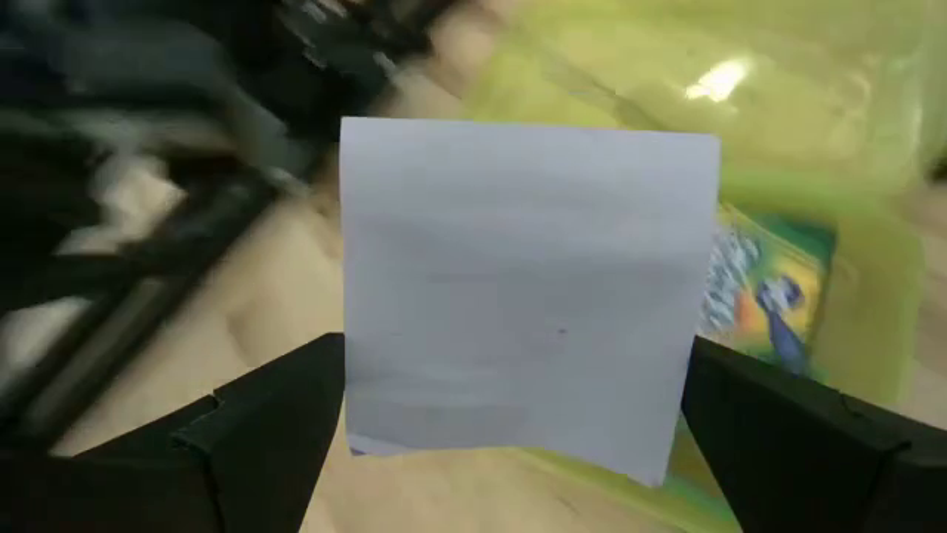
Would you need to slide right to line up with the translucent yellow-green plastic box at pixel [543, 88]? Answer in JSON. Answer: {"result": true}
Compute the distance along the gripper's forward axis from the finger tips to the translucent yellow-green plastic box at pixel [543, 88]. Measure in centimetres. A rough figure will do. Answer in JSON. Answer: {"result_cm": 23}
